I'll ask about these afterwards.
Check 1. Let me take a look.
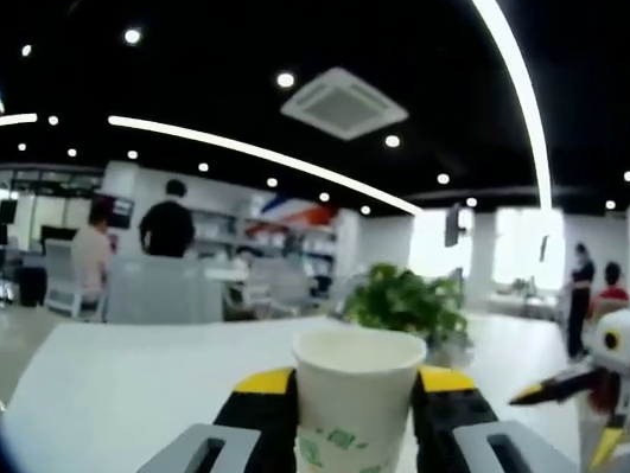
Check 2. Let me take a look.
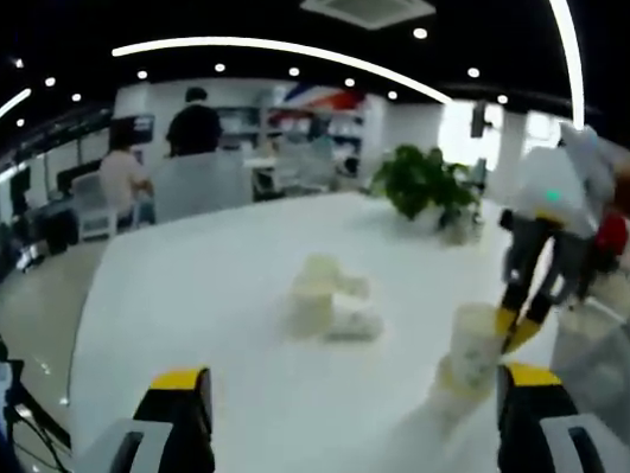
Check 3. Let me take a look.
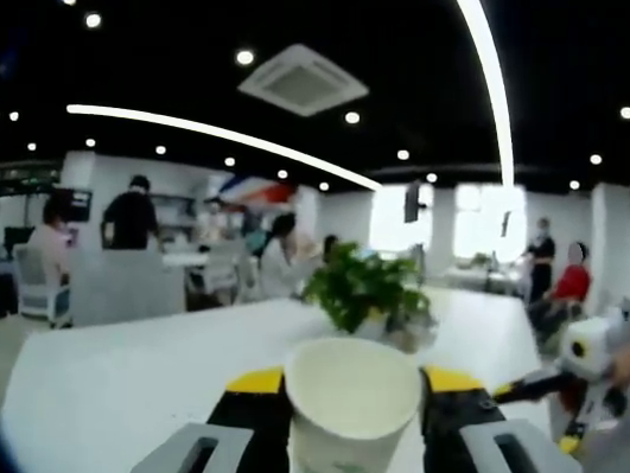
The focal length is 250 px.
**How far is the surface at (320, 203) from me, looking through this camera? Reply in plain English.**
The camera's distance to the surface at (320, 203) comes out to 7.26 m.

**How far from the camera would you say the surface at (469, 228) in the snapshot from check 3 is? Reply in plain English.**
The surface at (469, 228) in the snapshot from check 3 has a depth from the camera of 4.66 m.

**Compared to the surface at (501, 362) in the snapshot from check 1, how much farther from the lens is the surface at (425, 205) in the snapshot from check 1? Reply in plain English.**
The surface at (425, 205) in the snapshot from check 1 sits deeper in the scene than the surface at (501, 362) in the snapshot from check 1, by 5.12 m.

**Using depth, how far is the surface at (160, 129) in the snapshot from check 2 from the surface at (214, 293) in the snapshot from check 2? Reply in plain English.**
The direct distance between the surface at (160, 129) in the snapshot from check 2 and the surface at (214, 293) in the snapshot from check 2 works out to 4.87 m.

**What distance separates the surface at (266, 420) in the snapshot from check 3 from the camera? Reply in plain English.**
The picture puts the surface at (266, 420) in the snapshot from check 3 at a depth of 0.07 m.

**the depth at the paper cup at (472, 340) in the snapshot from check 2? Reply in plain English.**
The z-distance from the camera to the paper cup at (472, 340) in the snapshot from check 2 is 0.18 m.

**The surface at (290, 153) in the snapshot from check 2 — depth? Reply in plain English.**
By my estimate, the surface at (290, 153) in the snapshot from check 2 is 2.75 m from the camera.

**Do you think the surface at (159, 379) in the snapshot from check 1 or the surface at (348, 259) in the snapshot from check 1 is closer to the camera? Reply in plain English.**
Of the surface at (159, 379) in the snapshot from check 1 and the surface at (348, 259) in the snapshot from check 1, the lower depth value goes to the surface at (159, 379) in the snapshot from check 1.

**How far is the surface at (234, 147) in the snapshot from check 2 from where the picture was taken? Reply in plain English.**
In camera coordinates, the surface at (234, 147) in the snapshot from check 2 has a depth of 4.70 m.

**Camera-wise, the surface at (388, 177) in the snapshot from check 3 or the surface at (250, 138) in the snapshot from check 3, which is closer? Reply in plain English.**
Between the surface at (388, 177) in the snapshot from check 3 and the surface at (250, 138) in the snapshot from check 3, the one that comes first in depth is the surface at (250, 138) in the snapshot from check 3.

